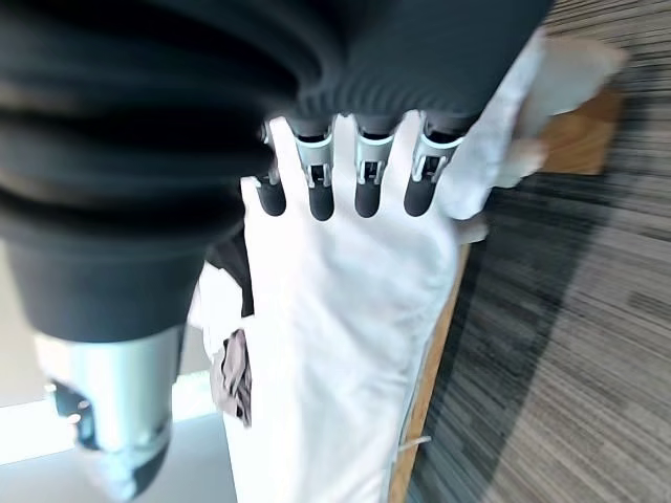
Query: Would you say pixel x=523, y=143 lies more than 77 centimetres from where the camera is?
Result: nope
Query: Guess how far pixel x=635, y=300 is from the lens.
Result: 56.7 centimetres
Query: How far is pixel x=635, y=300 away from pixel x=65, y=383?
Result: 77.7 centimetres
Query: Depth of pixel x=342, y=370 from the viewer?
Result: 48.7 centimetres
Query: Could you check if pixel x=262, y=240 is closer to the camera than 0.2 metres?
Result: nope
